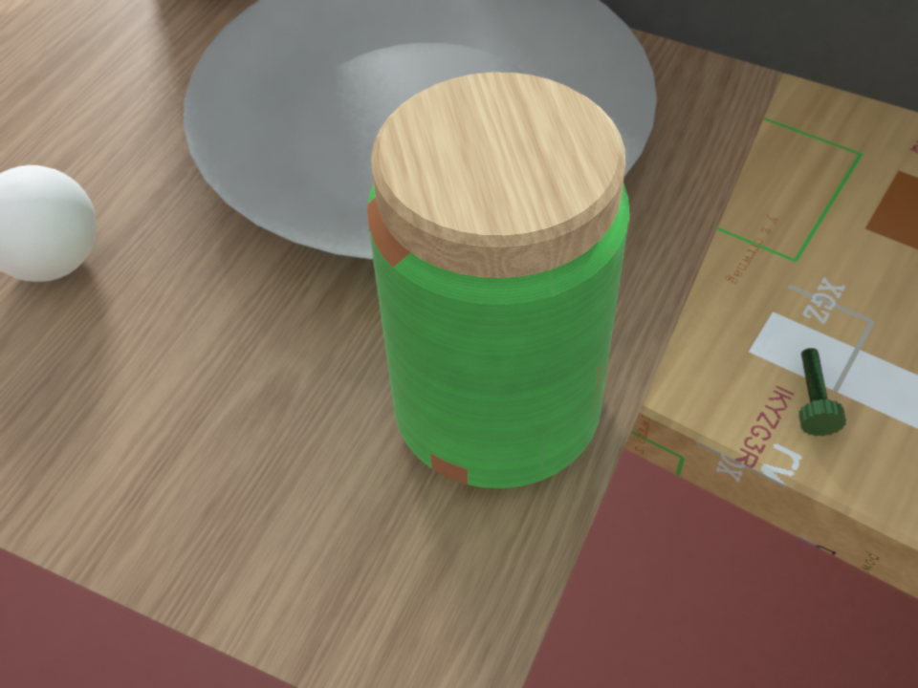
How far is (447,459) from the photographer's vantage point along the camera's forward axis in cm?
32.4

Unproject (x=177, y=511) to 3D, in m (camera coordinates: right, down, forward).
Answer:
(-0.091, 0.054, 0.336)

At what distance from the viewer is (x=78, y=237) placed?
378mm

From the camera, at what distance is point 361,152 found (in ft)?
1.415

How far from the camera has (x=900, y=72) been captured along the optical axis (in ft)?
1.422

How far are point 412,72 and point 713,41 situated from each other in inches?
5.36

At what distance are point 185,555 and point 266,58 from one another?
9.10 inches

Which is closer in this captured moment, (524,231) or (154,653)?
(524,231)

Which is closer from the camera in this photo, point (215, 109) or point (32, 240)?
point (32, 240)

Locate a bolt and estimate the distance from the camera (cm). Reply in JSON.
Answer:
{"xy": [819, 408], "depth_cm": 33.7}

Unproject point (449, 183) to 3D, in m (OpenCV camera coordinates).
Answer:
(-0.002, -0.039, 0.256)

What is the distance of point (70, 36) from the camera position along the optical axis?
492mm

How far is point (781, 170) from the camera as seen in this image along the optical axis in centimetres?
42.4

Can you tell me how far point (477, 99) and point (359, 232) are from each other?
0.124 metres

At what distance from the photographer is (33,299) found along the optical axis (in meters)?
0.392

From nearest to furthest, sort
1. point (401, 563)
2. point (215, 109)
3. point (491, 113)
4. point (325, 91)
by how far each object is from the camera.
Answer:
point (491, 113), point (401, 563), point (215, 109), point (325, 91)

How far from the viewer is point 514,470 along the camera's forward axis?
32.3 centimetres

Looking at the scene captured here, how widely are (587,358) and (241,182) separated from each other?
0.176 meters
